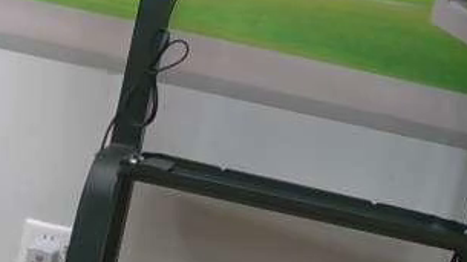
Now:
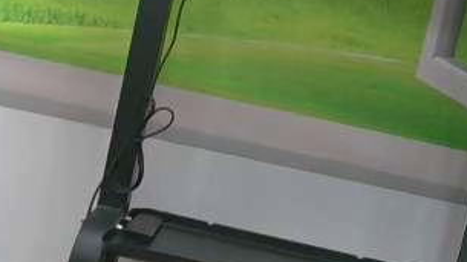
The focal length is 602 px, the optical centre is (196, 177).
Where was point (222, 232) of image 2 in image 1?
[236, 174]
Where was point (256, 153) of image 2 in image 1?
[269, 99]
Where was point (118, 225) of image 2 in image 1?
[132, 160]
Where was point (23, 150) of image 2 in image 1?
[34, 96]
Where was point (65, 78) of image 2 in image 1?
[76, 23]
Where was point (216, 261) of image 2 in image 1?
[234, 186]
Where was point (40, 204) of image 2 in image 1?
[50, 151]
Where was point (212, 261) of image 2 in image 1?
[229, 185]
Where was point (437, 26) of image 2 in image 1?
out of view
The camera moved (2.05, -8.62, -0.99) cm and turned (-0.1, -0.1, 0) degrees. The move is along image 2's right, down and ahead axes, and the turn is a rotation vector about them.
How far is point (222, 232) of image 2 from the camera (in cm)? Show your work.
Match in image 1: (236, 174)
Lens distortion: small
Without the rotation = (236, 174) rotated by (0.1, 0.1, 0) degrees = (237, 173)
Shift in y = 173 − 232 = -59 px
Pixels from centre = 173 − 177 = -4 px
Depth = (focal length × move down − pixels from centre × move ahead) ÷ shift = (602 × (-8.62) − (-4) × (-0.99)) ÷ (-59) = (-5189.24 − 3.96) ÷ (-59) = -5193.2 ÷ (-59) = 88.0 cm
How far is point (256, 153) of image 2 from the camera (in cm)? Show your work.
Match in image 1: (269, 99)
Lens distortion: small
Without the rotation = (269, 99) rotated by (0.1, 0.1, 0) degrees = (270, 98)
Shift in y = 98 − 153 = -55 px
Pixels from centre = 98 − 177 = -79 px
Depth = (focal length × move down − pixels from centre × move ahead) ÷ shift = (602 × (-8.62) − (-79) × (-0.99)) ÷ (-55) = (-5189.24 − 78.21) ÷ (-55) = -5267.45 ÷ (-55) = 95.8 cm
